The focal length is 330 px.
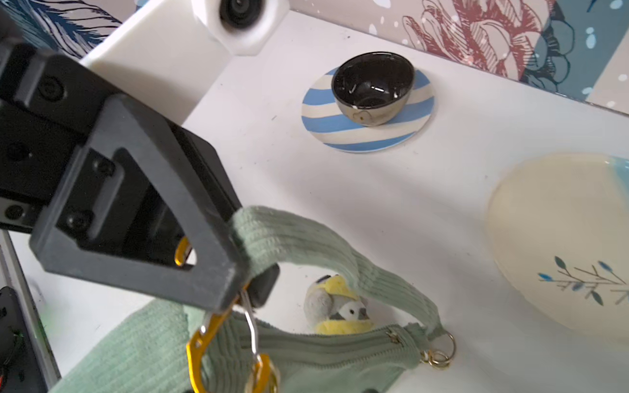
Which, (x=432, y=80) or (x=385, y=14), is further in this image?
(x=385, y=14)

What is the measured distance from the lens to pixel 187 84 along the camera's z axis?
0.466ft

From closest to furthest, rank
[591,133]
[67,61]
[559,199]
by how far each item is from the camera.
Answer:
[67,61], [559,199], [591,133]

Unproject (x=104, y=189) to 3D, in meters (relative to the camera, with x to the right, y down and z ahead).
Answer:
(-0.077, -0.002, 0.111)

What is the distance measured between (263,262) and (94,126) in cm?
7.7

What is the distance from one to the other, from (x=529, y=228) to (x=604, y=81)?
25.5 cm

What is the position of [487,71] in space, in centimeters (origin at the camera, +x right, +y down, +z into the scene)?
(27.7, -18.7, 58.4)

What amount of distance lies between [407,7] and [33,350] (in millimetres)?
766

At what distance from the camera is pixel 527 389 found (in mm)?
303

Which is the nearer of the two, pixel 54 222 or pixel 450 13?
pixel 54 222

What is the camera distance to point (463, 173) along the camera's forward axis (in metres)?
0.45

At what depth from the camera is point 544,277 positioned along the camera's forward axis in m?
0.35

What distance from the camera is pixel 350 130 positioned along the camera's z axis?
0.51 meters

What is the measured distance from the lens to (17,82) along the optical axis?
101 millimetres

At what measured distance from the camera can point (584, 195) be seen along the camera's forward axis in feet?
1.30

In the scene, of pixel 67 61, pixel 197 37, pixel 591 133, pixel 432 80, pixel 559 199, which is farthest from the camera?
pixel 432 80

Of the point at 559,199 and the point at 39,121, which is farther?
the point at 559,199

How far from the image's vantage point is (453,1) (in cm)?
56.6

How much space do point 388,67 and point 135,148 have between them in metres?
0.46

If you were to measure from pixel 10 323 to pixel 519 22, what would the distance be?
0.82 meters

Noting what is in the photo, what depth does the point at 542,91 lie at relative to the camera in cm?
50.7

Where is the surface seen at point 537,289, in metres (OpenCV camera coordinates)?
(0.219, 0.088, 0.344)

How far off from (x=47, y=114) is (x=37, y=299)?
486mm
